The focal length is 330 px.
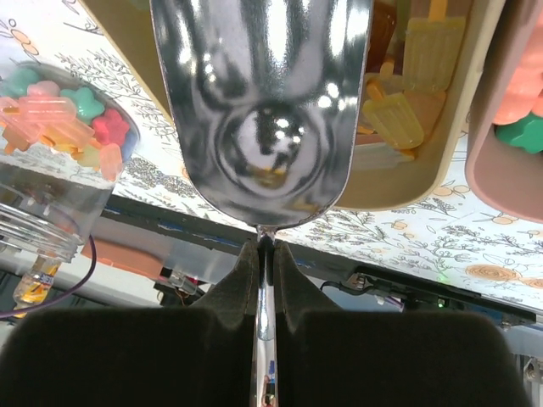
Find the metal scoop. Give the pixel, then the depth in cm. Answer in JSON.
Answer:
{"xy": [263, 111], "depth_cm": 9.3}

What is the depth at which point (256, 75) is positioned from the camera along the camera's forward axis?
0.284 ft

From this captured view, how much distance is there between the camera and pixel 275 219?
0.117 meters

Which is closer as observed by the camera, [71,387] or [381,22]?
[71,387]

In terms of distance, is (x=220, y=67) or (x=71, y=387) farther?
(x=220, y=67)

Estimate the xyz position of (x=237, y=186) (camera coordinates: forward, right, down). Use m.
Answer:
(0.110, -0.011, -0.007)

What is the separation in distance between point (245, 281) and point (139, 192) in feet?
1.009

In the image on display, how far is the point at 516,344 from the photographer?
50.3 centimetres

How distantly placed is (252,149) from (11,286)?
9.658 feet

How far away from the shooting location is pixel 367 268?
381mm

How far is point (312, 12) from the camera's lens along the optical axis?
7.4 centimetres

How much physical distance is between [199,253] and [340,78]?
20.62 inches

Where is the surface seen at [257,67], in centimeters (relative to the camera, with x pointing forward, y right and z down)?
(8.5, -0.4, -3.6)

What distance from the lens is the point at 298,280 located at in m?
0.097

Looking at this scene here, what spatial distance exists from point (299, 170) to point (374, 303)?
1.549 feet

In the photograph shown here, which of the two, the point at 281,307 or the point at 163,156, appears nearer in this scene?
the point at 281,307

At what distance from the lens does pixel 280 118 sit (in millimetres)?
94

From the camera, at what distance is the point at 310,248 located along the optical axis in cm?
37.1
